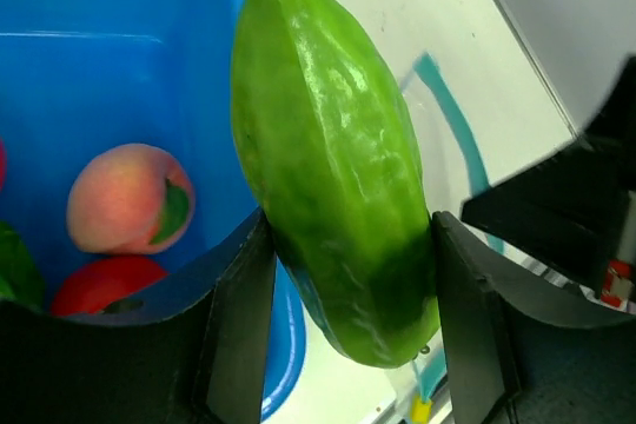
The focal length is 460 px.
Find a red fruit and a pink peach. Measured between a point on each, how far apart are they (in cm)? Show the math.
Red fruit: pixel (107, 280), depth ≈ 26.9 cm
Pink peach: pixel (131, 206), depth ≈ 27.3 cm
Difference in the image plane ≈ 4.5 cm
Depth difference = 27.3 - 26.9 = 0.4 cm
Total distance = √(difference in the image plane² + depth difference²) = √(4.5² + 0.4²) = 4.5 cm
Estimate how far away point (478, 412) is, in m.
0.096
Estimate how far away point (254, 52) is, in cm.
10.1
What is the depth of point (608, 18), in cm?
56.0
